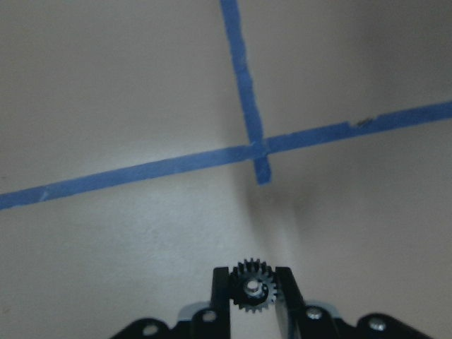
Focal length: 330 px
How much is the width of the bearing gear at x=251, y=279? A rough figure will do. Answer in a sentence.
The estimated width of the bearing gear at x=251, y=279 is 2 cm.
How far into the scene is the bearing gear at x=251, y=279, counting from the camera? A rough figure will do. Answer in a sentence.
Relative to the camera, the bearing gear at x=251, y=279 sits at a depth of 14 cm.
